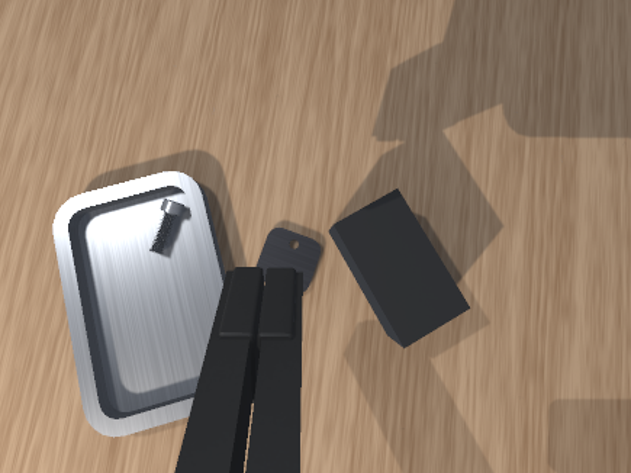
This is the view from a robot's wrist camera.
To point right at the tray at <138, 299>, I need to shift 2.3 inches to the left and 1.8 inches down.
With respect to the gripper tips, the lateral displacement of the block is 1.7 inches to the right.
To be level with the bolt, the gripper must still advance 2.7 inches.
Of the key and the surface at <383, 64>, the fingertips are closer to the key.
